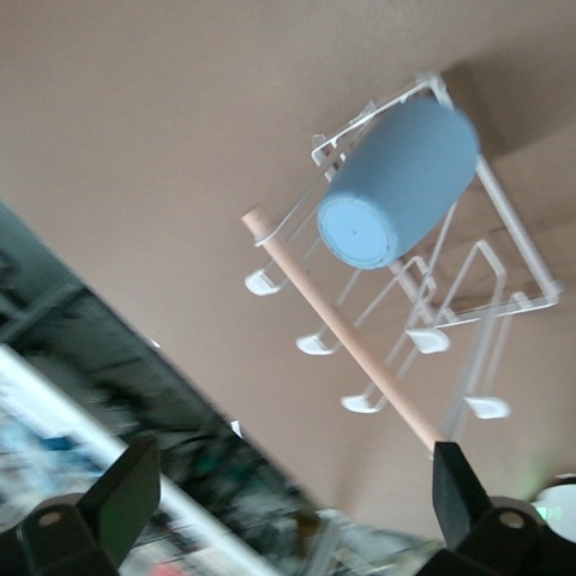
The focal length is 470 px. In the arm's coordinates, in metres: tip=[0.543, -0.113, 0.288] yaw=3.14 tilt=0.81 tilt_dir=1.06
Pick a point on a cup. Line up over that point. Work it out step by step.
Cup: pixel (399, 180)
Going straight down, the gripper lands at: (431, 224)
Error right in the image ≈ -0.020 m
Error up in the image ≈ 0.027 m
Image right, in the arm's axes = (cos(yaw), sin(yaw)) = (cos(3.14), sin(3.14)) = (-1.000, 0.002)
Image up, in the arm's axes = (-sin(yaw), cos(yaw)) = (-0.002, -1.000)
Move = error right * image right + error up * image up = -0.020 * (-1.000, 0.002) + 0.027 * (-0.002, -1.000) = (0.020, -0.027) m
Goal = tip + move = (0.543, -0.113) + (0.020, -0.027) = (0.563, -0.140) m
Length of the move = sqrt(0.020^2 + (-0.027)^2) = 0.034 m
Lined up already (within 0.02 m)? 0.034 >= 0.02, so no
